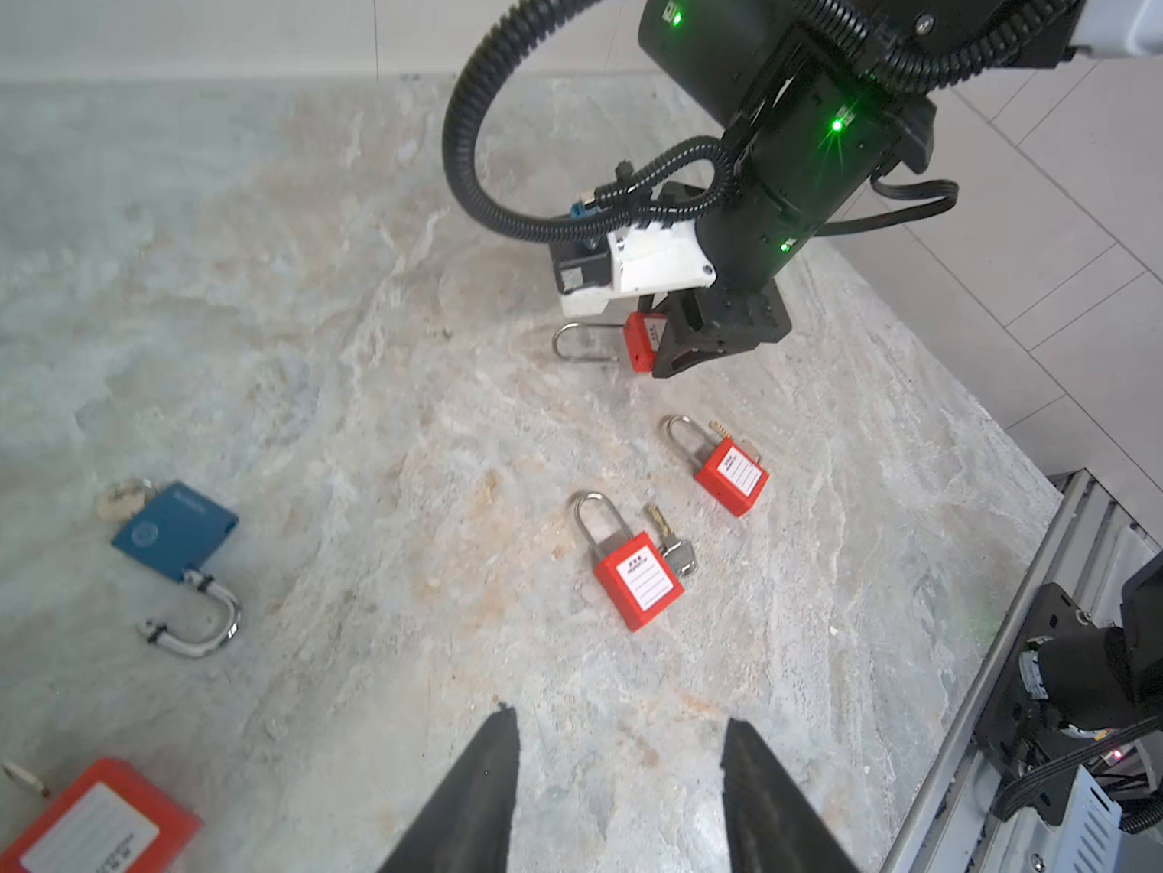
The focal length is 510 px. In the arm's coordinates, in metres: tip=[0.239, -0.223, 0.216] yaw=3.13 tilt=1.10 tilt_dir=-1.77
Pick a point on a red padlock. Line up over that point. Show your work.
Red padlock: pixel (635, 574)
Going straight down, the gripper lands at: (468, 790)
Error right in the image ≈ 0.084 m
Error up in the image ≈ 0.107 m
Image right, in the arm's axes = (cos(yaw), sin(yaw)) = (cos(3.13), sin(3.13)) = (-1.000, 0.012)
Image up, in the arm's axes = (-sin(yaw), cos(yaw)) = (-0.012, -1.000)
Move = error right × image right + error up × image up = 0.084 × (-1.000, 0.012) + 0.107 × (-0.012, -1.000) = (-0.085, -0.106) m
Goal = tip + move = (0.239, -0.223) + (-0.085, -0.106) = (0.154, -0.329) m
Distance to move = √((-0.085)² + (-0.106)²) = 0.136 m
Lined up already (within 0.02 m)? 0.136 ≥ 0.02, so no
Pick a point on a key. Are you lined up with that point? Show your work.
Key: pixel (676, 549)
Going straight down, the gripper lands at: (468, 790)
Error right in the image ≈ 0.121 m
Error up in the image ≈ 0.133 m
Image right, in the arm's axes = (cos(yaw), sin(yaw)) = (cos(3.13), sin(3.13)) = (-1.000, 0.012)
Image up, in the arm's axes = (-sin(yaw), cos(yaw)) = (-0.012, -1.000)
Move = error right × image right + error up × image up = 0.121 × (-1.000, 0.012) + 0.133 × (-0.012, -1.000) = (-0.123, -0.132) m
Goal = tip + move = (0.239, -0.223) + (-0.123, -0.132) = (0.116, -0.355) m
Distance to move = √((-0.123)² + (-0.132)²) = 0.180 m
Lined up (within 0.02 m)? 0.180 ≥ 0.02, so no
